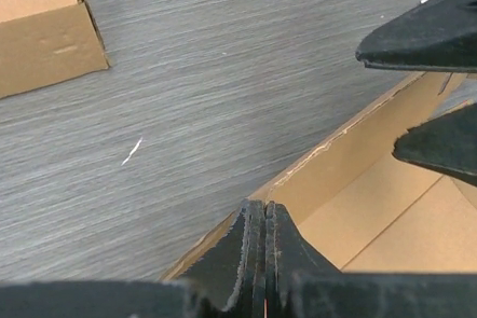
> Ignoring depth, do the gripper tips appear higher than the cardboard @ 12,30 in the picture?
No
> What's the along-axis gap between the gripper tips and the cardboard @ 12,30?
16.3 cm
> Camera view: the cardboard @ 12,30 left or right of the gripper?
Left
